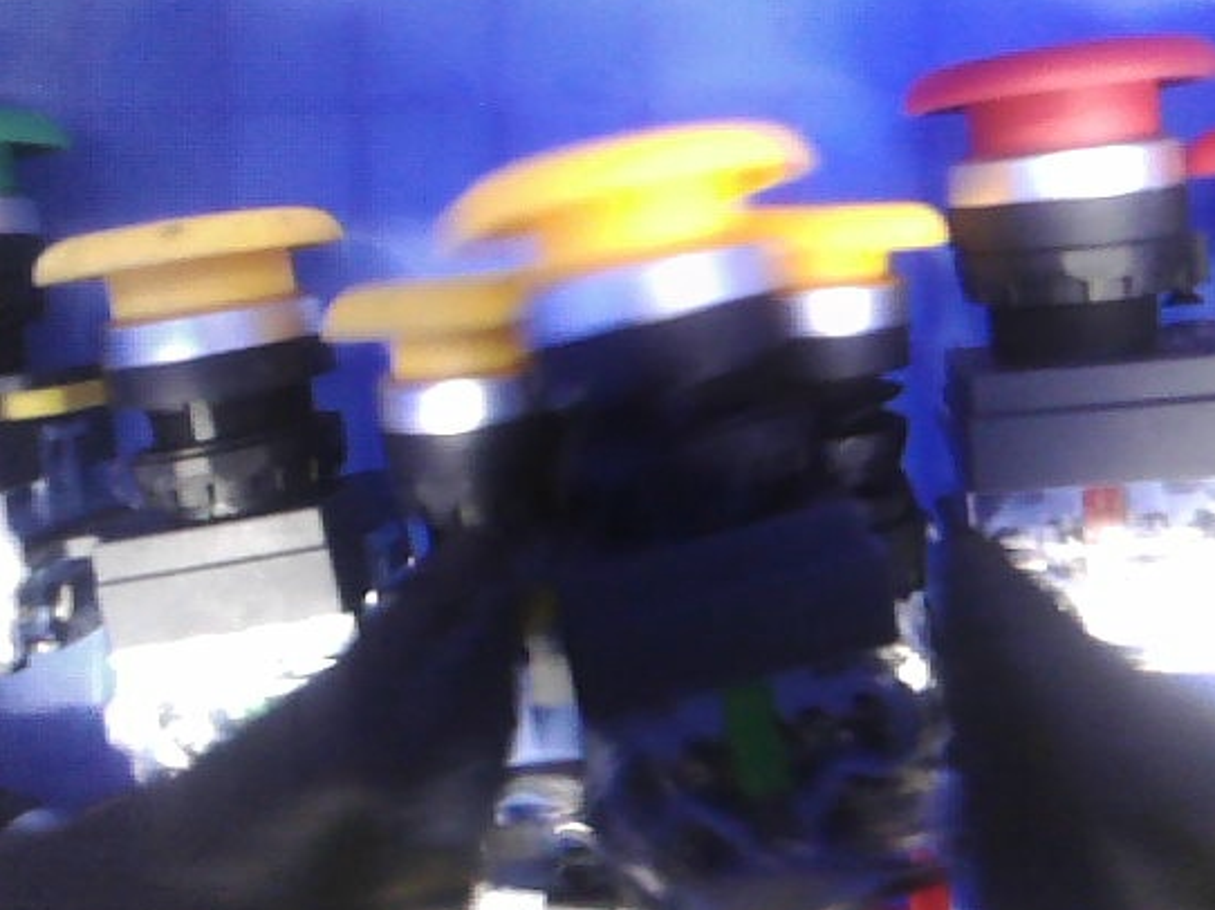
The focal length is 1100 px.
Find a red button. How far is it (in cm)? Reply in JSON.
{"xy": [1043, 99], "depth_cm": 13.3}
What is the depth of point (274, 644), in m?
0.143
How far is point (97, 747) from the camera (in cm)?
16.9
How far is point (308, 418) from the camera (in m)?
0.149
